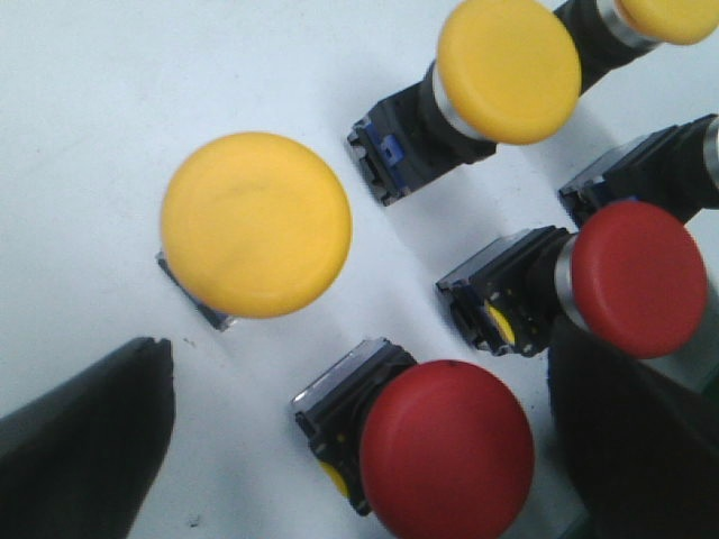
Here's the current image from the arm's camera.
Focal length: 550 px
**Question:** Viewing this image upside down (turned, not mirrored), which side of the yellow button at (258, 219) is the yellow mushroom-capped pushbutton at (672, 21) on, right or left?
**Answer:** Left

**Question:** From the camera's view, is it untrue that the yellow mushroom-capped pushbutton is not to the right of the yellow button at (258, 219)?
**Answer:** Yes

**Question:** If the picture were mirrored top-to-bottom, would the yellow mushroom-capped pushbutton then sit nearer the bottom edge than the yellow button at (258, 219)?
**Answer:** Yes

